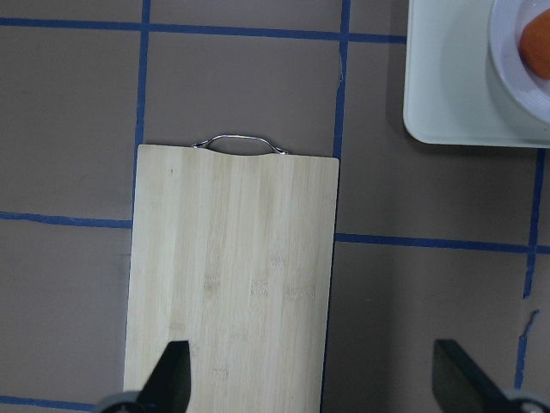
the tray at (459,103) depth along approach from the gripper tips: 33.0 cm
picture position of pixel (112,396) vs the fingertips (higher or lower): lower
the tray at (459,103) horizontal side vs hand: right
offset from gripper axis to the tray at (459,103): right 20.0 cm, then up 14.5 cm
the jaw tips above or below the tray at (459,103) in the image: below
